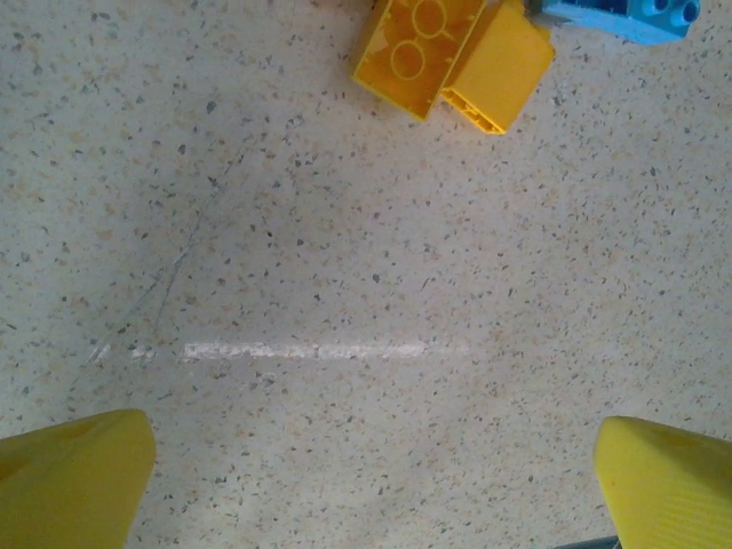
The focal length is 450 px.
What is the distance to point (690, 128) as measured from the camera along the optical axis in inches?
8.91

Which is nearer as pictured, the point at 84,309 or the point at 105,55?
the point at 105,55

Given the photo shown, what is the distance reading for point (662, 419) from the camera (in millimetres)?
296

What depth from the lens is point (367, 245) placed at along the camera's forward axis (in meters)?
0.196

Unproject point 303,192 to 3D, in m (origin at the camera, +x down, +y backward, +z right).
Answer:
(-0.033, -0.181, -0.025)

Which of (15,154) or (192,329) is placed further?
(192,329)

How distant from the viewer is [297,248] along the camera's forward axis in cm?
18.8

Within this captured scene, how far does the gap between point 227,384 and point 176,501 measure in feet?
0.216

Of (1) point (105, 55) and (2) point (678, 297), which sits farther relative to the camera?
(2) point (678, 297)

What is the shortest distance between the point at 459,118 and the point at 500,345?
0.118 metres

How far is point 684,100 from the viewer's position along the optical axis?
0.220 meters

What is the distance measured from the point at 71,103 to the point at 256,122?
61mm

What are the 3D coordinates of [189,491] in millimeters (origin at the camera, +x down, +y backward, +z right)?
(103, -210, -84)

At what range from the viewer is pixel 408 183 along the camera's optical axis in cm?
19.3

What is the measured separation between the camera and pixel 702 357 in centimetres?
28.8

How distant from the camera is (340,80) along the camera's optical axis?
17.2cm

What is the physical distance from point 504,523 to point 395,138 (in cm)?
24.9

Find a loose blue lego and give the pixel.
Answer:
[623,13]
